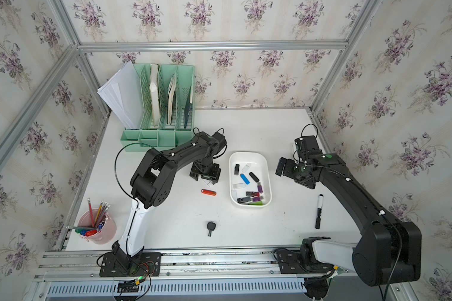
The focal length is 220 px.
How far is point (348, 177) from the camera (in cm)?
53.3
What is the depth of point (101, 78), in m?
1.11
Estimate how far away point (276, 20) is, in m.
0.93
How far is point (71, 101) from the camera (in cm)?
95.5
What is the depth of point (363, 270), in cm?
43.7
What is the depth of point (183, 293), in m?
0.70
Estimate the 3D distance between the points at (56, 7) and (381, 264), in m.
1.21
